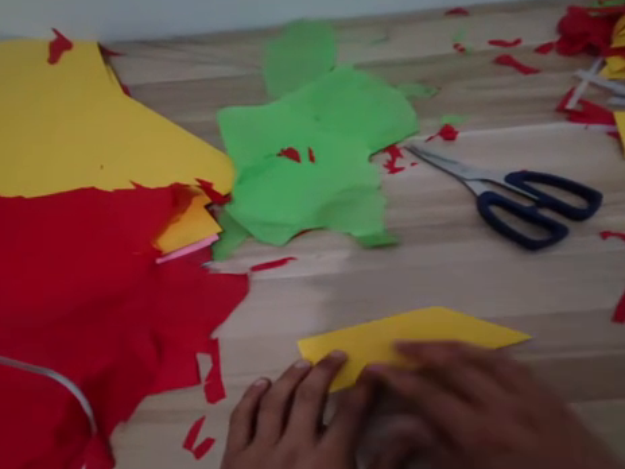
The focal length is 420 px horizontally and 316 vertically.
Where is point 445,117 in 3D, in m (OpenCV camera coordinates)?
(0.123, -0.141, 0.410)

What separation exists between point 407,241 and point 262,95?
24.8cm

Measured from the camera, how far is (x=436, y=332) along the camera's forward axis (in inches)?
11.19

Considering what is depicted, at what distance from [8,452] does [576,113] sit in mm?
557

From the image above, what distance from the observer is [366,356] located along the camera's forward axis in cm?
27.9

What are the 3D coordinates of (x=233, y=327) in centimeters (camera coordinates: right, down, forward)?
(-5.8, 9.1, 30.1)

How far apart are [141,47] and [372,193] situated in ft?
1.19

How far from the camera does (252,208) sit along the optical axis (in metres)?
0.35

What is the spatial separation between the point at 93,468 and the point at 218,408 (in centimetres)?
9.2

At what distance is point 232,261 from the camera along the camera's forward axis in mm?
336

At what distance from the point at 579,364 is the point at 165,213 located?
345 mm

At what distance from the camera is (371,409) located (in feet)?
0.81

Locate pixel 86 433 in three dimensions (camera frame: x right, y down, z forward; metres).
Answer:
(-0.148, 0.172, 0.256)

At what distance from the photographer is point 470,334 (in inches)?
11.09

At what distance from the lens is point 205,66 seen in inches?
18.94

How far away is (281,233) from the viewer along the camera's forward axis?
34.2 centimetres

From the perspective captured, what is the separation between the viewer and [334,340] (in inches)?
11.30
